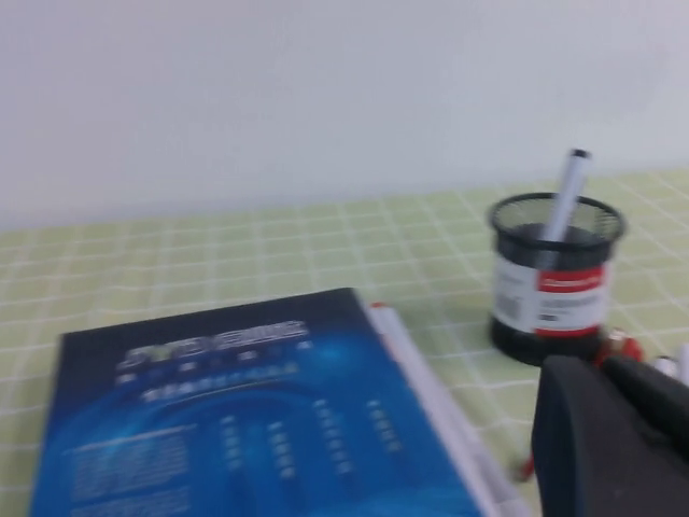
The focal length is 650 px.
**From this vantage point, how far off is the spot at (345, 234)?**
0.683 m.

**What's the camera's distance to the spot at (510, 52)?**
0.712 m.

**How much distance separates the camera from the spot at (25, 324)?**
0.566 m.

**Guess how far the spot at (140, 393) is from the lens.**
0.401 m.

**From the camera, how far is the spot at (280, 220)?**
0.724 m.

